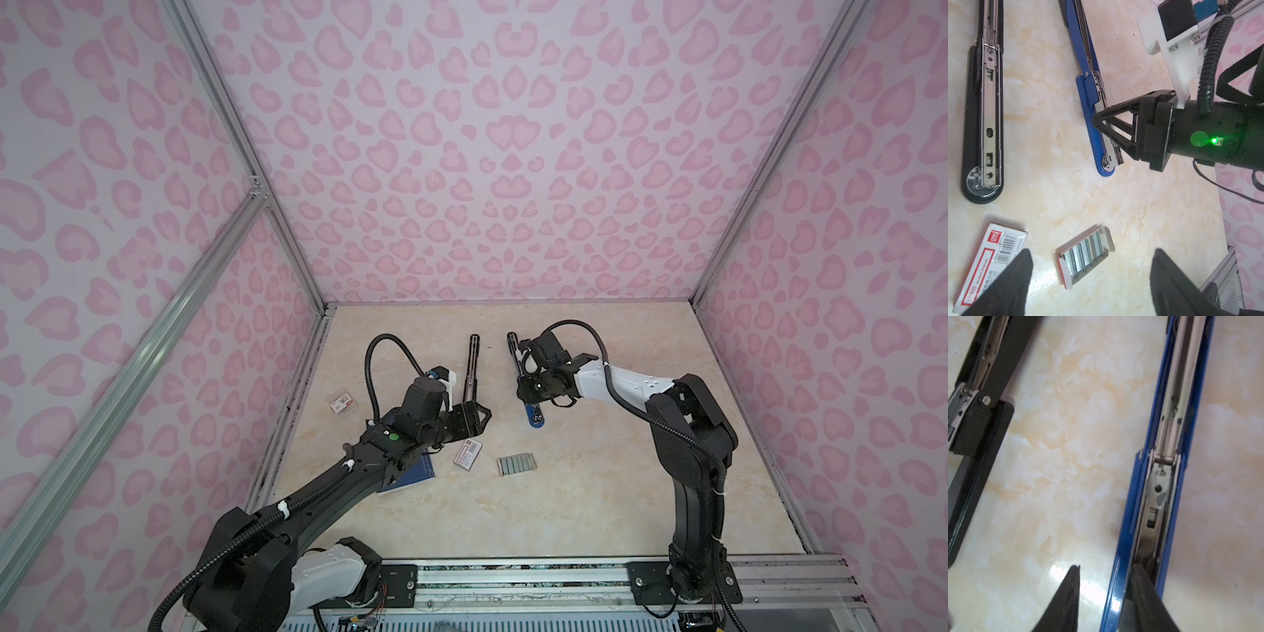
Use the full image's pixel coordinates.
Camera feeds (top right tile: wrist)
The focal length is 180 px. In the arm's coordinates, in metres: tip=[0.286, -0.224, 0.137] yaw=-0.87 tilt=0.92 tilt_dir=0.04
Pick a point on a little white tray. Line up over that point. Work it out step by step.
Little white tray: at (1066, 276)
Going straight down, the gripper lands at: (1017, 230)
Offset right in the image ≈ 0.064 m
Offset up in the image ≈ -0.056 m
Image right, in the arm's axes = (cos(yaw), sin(yaw)) = (cos(-0.87), sin(-0.87)) = (0.645, -0.764)
Image up, in the arm's axes = (-sin(yaw), cos(yaw)) = (0.764, 0.645)
Move = offset right × image right + offset up × image up = 0.064 × (0.645, -0.764) + (-0.056) × (0.764, 0.645) = (-0.002, -0.085) m
New position = tip + move = (0.286, -0.224) + (-0.002, -0.085) = (0.284, -0.309) m
Distance to move = √((-0.002)² + (-0.085)²) = 0.085 m
Lined up before the move (within 0.02 m)? 0.085 ≥ 0.02, so no
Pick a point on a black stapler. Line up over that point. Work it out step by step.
Black stapler: at (983, 123)
Going straight down, the gripper lands at: (1017, 230)
Offset right in the image ≈ -0.044 m
Offset up in the image ≈ 0.092 m
Image right, in the arm's axes = (cos(yaw), sin(yaw)) = (cos(-0.87), sin(-0.87)) = (0.645, -0.764)
Image up, in the arm's axes = (-sin(yaw), cos(yaw)) = (0.764, 0.645)
Move = offset right × image right + offset up × image up = -0.044 × (0.645, -0.764) + 0.092 × (0.764, 0.645) = (0.042, 0.093) m
New position = tip + move = (0.286, -0.224) + (0.042, 0.093) = (0.328, -0.131) m
Distance to move = √(0.042² + 0.093²) = 0.102 m
Lined up before the move (within 0.02 m)? 0.102 ≥ 0.02, so no
